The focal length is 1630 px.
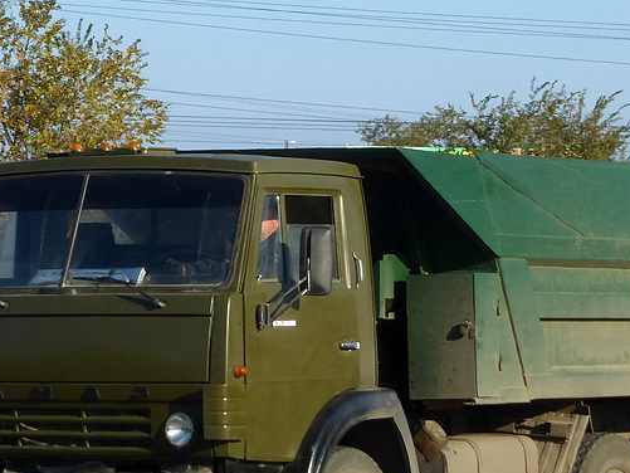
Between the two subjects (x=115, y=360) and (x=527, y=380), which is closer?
(x=115, y=360)

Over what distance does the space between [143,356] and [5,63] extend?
15.1 meters

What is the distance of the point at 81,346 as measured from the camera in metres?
8.79

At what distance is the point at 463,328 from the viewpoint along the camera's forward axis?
32.7 ft

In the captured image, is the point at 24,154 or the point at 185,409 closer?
the point at 185,409

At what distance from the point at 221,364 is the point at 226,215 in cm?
88

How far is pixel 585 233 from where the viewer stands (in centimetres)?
1101

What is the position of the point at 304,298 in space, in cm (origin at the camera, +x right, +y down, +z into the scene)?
(-6, 35, 913)

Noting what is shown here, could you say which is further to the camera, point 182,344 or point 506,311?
point 506,311

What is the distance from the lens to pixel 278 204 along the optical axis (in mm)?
9194

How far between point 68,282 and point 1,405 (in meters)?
0.77

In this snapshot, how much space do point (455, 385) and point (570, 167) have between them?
1.94m

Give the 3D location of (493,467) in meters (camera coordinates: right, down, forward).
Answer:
(1.14, 1.48, 10.50)

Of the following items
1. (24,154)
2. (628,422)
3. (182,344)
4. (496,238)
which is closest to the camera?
(182,344)

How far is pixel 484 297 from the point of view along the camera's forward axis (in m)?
10.0

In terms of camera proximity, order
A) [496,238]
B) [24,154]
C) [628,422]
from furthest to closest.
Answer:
[24,154] → [628,422] → [496,238]

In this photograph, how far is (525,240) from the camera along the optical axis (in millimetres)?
10468

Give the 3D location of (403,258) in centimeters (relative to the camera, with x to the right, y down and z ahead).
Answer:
(56, 14, 1039)

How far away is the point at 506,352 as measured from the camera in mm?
10219

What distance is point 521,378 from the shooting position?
10.4m

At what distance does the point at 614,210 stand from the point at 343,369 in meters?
2.82

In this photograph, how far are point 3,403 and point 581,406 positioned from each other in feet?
14.0

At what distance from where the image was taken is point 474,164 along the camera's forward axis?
33.7 ft
